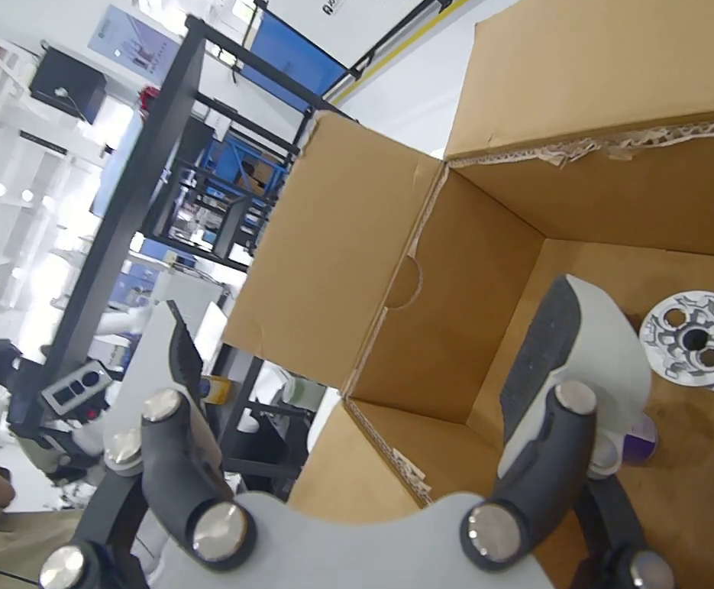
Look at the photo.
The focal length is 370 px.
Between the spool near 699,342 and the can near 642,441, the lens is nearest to the spool.
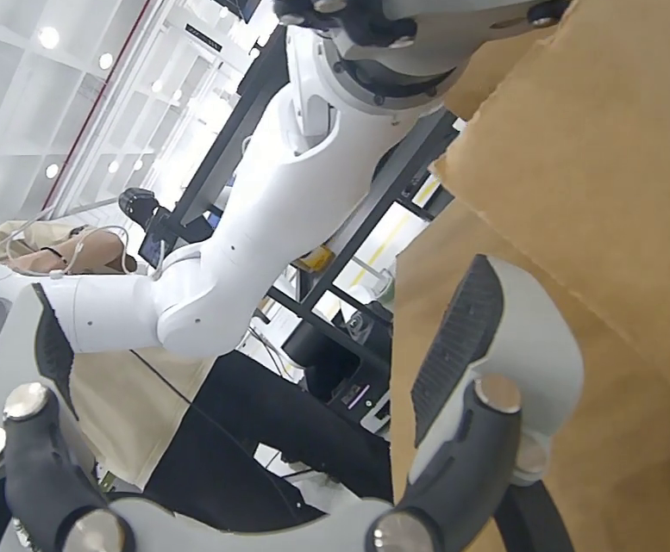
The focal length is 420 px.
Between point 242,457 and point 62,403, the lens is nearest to point 62,403.
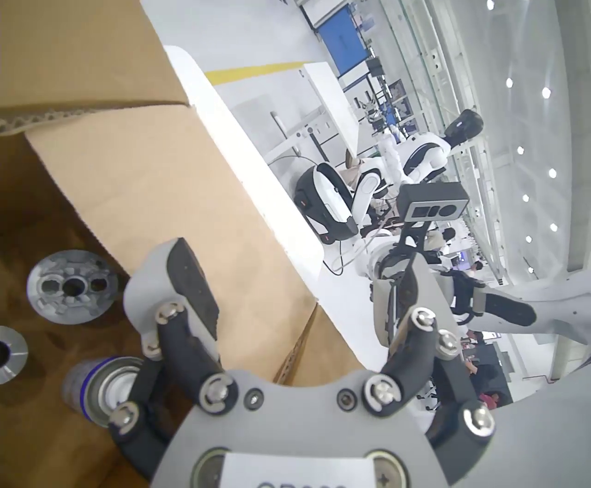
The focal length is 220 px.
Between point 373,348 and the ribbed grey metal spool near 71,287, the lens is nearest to the ribbed grey metal spool near 71,287.
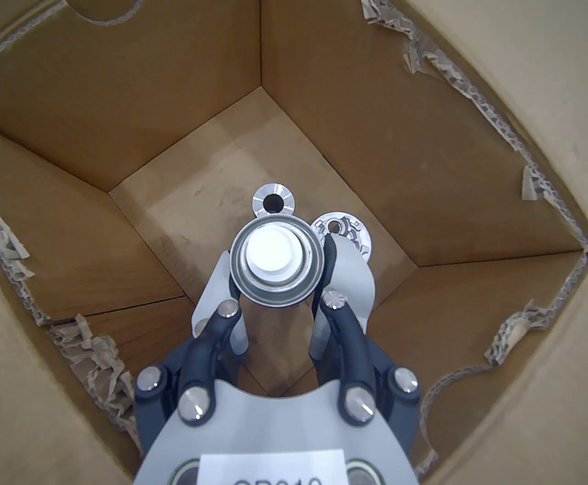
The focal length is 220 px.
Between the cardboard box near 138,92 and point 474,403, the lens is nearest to point 474,403.
